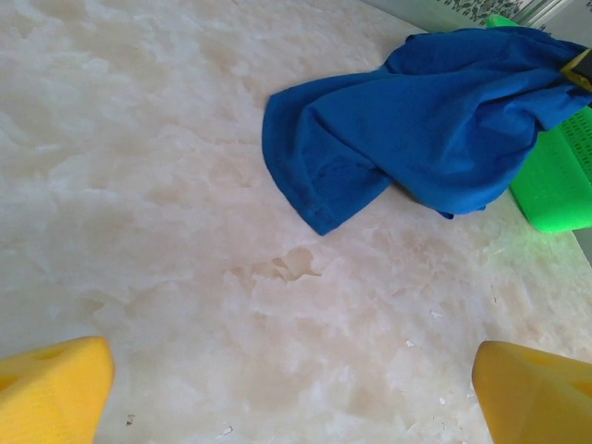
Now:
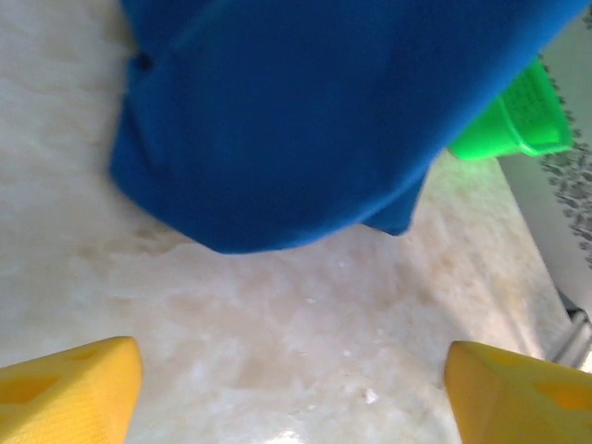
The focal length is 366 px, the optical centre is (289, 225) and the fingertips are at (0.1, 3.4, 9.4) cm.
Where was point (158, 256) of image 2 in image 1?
[288, 282]
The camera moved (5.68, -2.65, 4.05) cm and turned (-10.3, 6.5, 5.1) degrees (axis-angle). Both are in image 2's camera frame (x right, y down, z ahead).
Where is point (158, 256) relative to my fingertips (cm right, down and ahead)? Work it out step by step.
Same point in image 1: (288, 282)
Lens distortion: small
With the camera's turn undone = (288, 282) rotated by (10.3, -6.5, -5.1) degrees = (249, 218)
Parallax in x = 249 - 158 = 91 px
Pixels from centre = 249 - 289 = -40 px
Depth = (focal length * move right - pixels from centre * move ahead) / parallax = (366 * 5.68 - (-40) * 4.05) / 91 = (2078.88 - (-162)) / 91 = 2240.88 / 91 = 24.6 cm
Right of the camera = (x - centre x) * depth / focal length = (158 - 289) * 24.6 / 366 = -8.8 cm
Down from the camera = (y - centre y) * depth / focal length = (256 - 225) * 24.6 / 366 = 2.1 cm
From the fingertips = (right, down, depth) - fingertips = (-8.8, 2.1, 24.6) - (0.1, 3.4, 9.4) = (-8.9, -1.3, 15.2) cm
Would closing now pinch that exact spot? no
